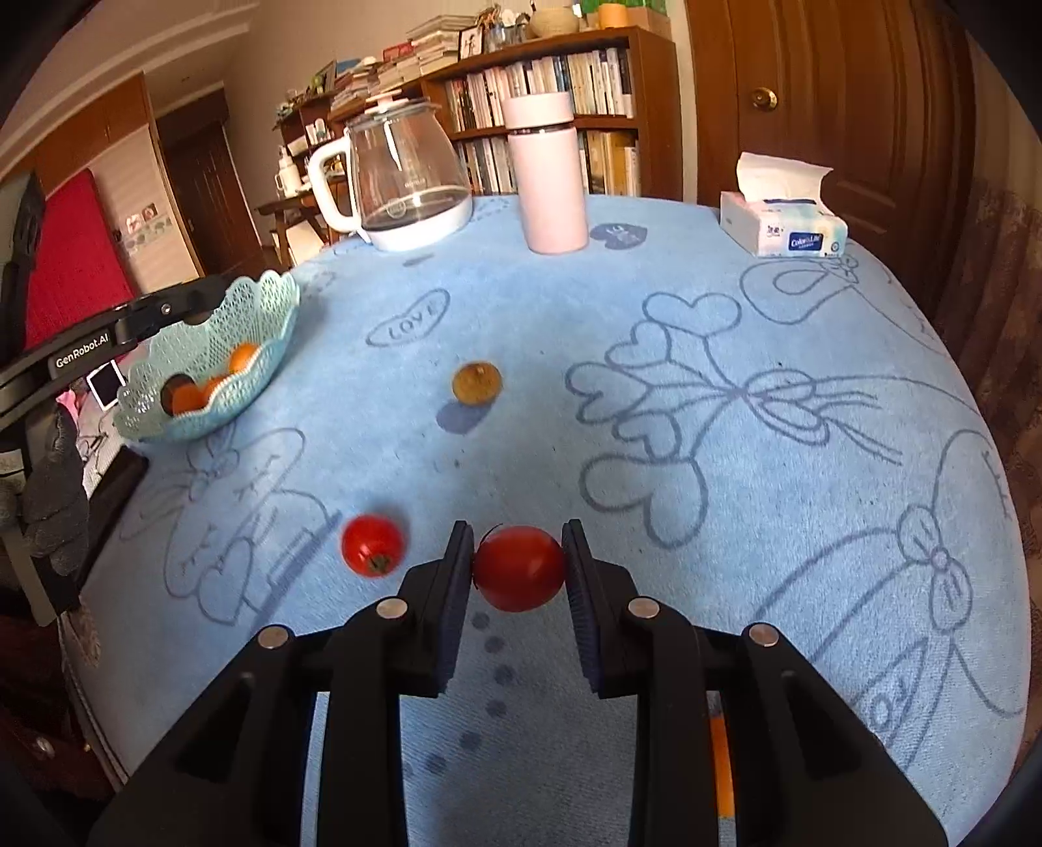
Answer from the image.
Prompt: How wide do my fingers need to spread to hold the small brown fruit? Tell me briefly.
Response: Width-wise, the small brown fruit comes in at 3 cm.

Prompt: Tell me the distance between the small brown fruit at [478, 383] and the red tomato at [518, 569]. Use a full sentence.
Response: From the small brown fruit to the red tomato it is 13 cm.

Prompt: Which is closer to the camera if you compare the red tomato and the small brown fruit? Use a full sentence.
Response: Between the red tomato and the small brown fruit, the one closer to the camera is the red tomato.

